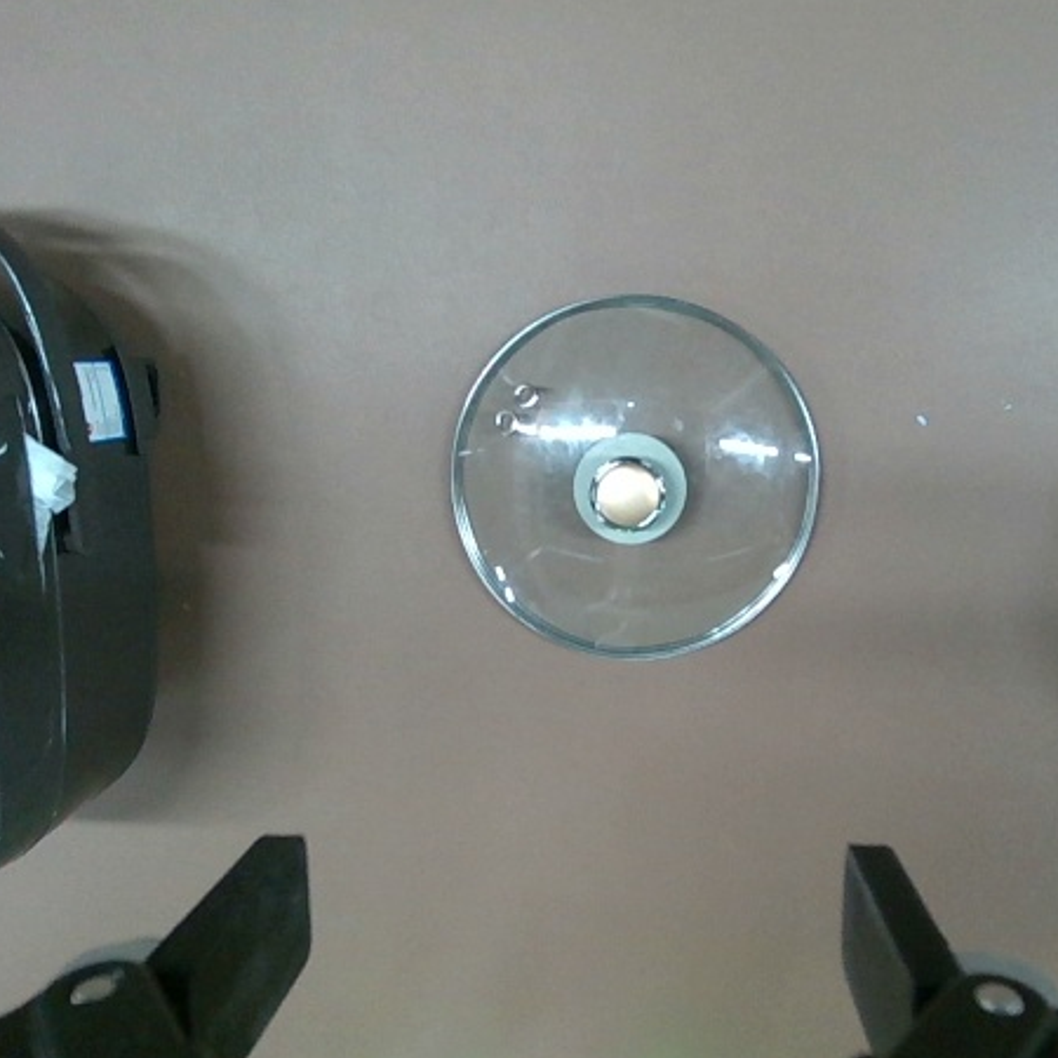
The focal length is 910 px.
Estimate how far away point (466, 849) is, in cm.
65.9
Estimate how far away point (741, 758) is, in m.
0.640
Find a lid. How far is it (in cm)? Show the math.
Location: (635, 466)
Opposite edges: (452, 477), (817, 477)
Span in pixels = 817 − 452 = 365 px
Actual span ≈ 24.0 cm
Distance from the camera = focal length × actual span / span in pixels = 910 × 24.0 / 365 = 59.8 cm
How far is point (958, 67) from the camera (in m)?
0.550
